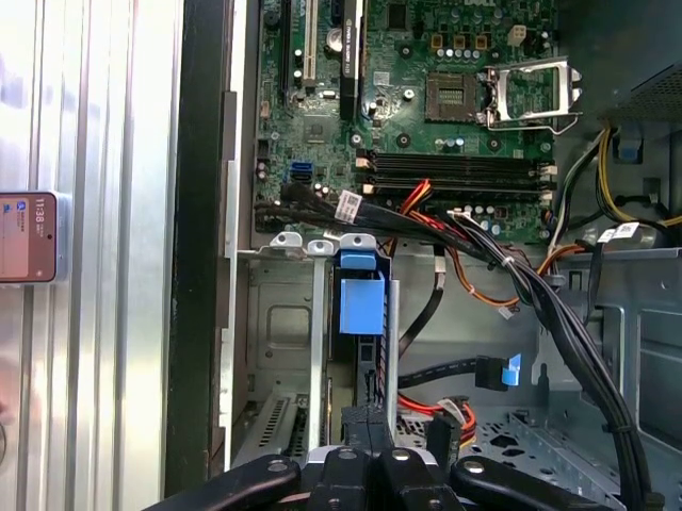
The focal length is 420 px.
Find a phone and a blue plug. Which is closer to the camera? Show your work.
Phone: at (28, 236), depth ≈ 34.5 cm
Blue plug: at (499, 371), depth ≈ 17.6 cm
Comparison: 17.6 < 34.5
Closer: blue plug
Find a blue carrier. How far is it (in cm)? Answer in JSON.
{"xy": [359, 303], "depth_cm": 20.2}
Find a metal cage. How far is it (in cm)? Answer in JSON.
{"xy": [279, 319], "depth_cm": 35.2}
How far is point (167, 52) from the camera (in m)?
0.362
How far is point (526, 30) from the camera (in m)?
0.346
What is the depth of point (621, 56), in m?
0.277
